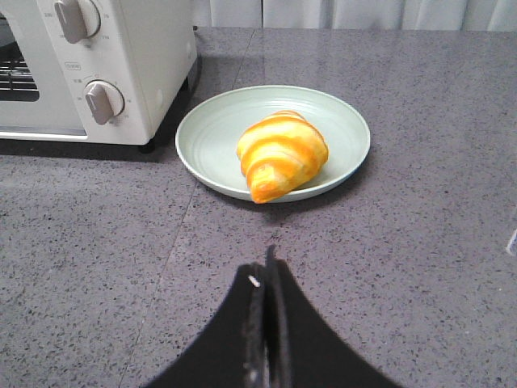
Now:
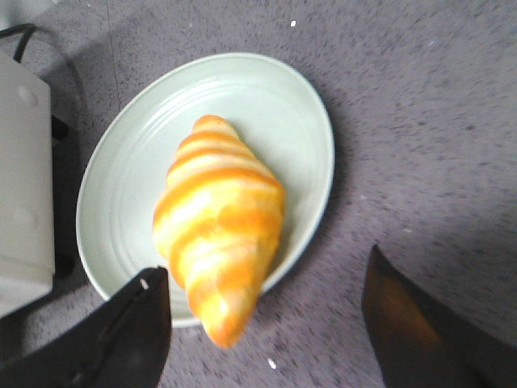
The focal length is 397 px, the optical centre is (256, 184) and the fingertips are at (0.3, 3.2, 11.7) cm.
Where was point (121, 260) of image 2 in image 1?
[194, 160]
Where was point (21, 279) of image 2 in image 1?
[143, 123]
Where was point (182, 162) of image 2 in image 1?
[278, 114]
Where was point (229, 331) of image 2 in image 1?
[267, 191]
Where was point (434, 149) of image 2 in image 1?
[420, 192]
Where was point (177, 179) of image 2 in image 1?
[274, 117]
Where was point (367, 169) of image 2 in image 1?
[376, 184]
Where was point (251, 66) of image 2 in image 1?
[334, 106]
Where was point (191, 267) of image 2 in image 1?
[264, 153]
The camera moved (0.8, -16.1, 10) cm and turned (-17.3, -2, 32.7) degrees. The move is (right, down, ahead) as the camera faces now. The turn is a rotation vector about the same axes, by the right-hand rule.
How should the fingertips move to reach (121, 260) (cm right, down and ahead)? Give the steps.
Match in image 1: (194, 160)
Lens distortion: small
Without the rotation = (194, 160) rotated by (17.3, 2, -32.7) degrees = (167, 77)
Parallax in y = 77 - 260 = -183 px
Pixels from centre = 77 - 184 = -107 px
Depth = (focal length * move down - pixels from centre * move ahead) / parallax = (397 * (-16.1) - (-107) * 10) / (-183) = (-6391.7 - (-1070)) / (-183) = -5321.7 / (-183) = 29.1 cm
Right of the camera = (x - centre x) * depth / focal length = (121 - 256) * 29.1 / 397 = -9.9 cm
Down from the camera = (y - centre y) * depth / focal length = (260 - 184) * 29.1 / 397 = 5.6 cm
From the fingertips = (right, down, depth) - fingertips = (-9.9, 5.6, 29.1) - (0.3, 3.2, 11.7) = (-10.2, 2.4, 17.4) cm
If I closed now, would that point be between the fingertips? no
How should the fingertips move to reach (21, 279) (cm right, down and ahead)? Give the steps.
Match in image 1: (143, 123)
Lens distortion: small
Without the rotation = (143, 123) rotated by (17.3, 2, -32.7) degrees = (100, 73)
Parallax in y = 73 - 279 = -206 px
Pixels from centre = 73 - 184 = -111 px
Depth = (focal length * move down - pixels from centre * move ahead) / parallax = (397 * (-16.1) - (-111) * 10) / (-206) = (-6391.7 - (-1110)) / (-206) = -5281.7 / (-206) = 25.6 cm
Right of the camera: about -15.0 cm
Down from the camera: about 6.0 cm
From the fingertips = (right, down, depth) - fingertips = (-15.0, 6.0, 25.6) - (0.3, 3.2, 11.7) = (-15.3, 2.8, 13.9) cm
If I closed now, would that point be between the fingertips? no
